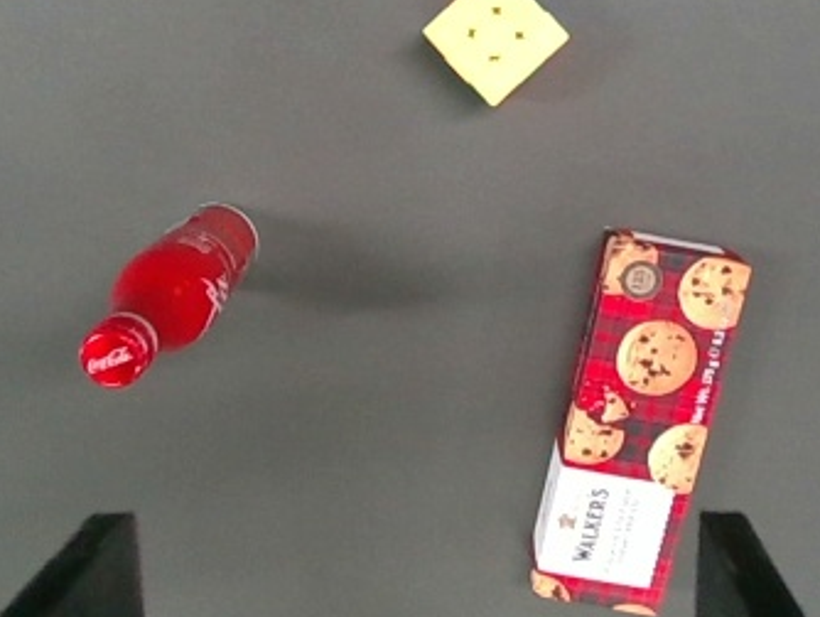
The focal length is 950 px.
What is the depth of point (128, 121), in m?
0.566
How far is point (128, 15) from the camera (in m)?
0.552
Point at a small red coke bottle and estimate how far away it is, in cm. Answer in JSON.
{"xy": [170, 291], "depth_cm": 45.6}
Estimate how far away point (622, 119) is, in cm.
57.2
